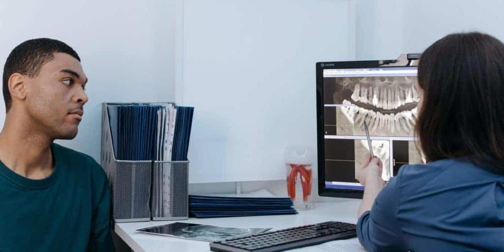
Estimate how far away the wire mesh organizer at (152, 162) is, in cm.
168.3
